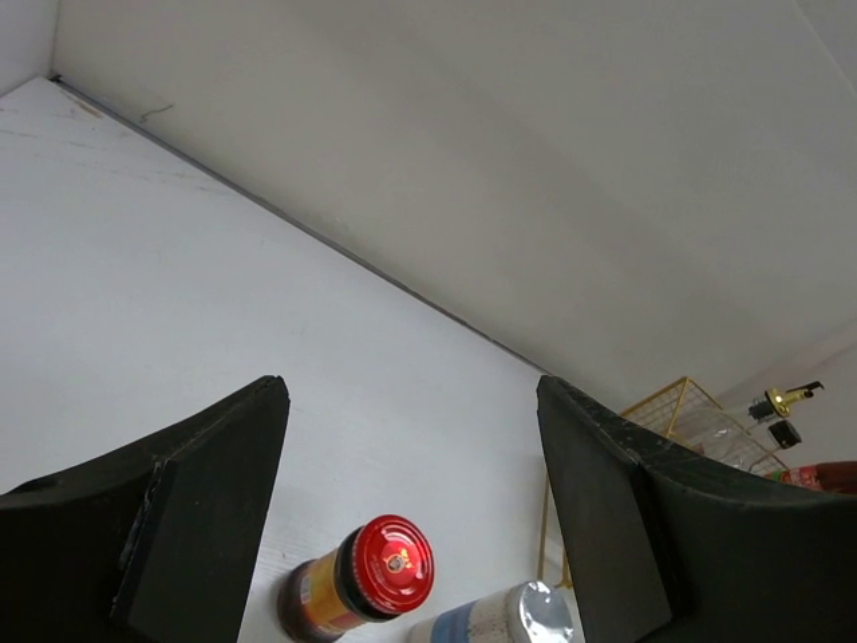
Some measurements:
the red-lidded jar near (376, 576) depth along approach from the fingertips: 9 mm.
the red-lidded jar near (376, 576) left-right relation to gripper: Left.
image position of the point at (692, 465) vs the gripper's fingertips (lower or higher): Lower.
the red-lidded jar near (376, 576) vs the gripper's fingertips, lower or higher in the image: Lower.
